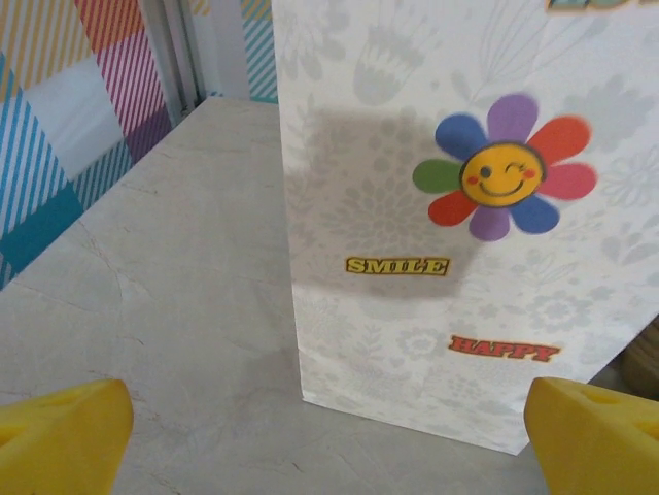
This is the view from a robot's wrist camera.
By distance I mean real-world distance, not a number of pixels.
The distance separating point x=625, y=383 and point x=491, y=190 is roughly 17.4cm.
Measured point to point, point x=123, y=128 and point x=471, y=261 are 43.4cm apart.
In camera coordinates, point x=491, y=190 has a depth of 10.2cm.
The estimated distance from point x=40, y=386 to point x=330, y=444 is 16.3cm.
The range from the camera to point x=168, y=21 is 44.8cm.
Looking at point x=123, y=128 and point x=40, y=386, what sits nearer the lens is point x=40, y=386.
